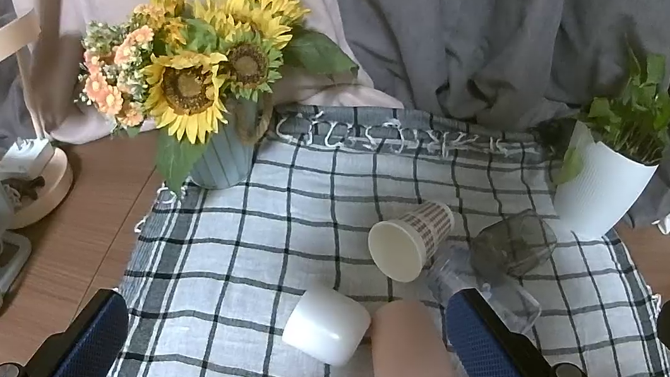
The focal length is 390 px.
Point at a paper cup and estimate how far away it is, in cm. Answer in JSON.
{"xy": [401, 244], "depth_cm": 39.6}
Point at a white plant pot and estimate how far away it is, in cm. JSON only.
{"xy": [612, 182], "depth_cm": 36.4}
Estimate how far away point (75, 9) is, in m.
0.562
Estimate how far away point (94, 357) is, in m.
0.084
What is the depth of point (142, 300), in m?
0.405
